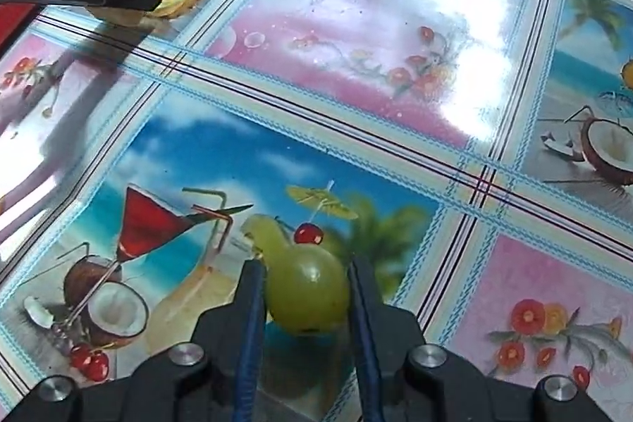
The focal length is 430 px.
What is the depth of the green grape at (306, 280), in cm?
11.5
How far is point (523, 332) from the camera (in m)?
0.118
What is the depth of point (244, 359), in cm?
8.1
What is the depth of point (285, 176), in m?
0.157
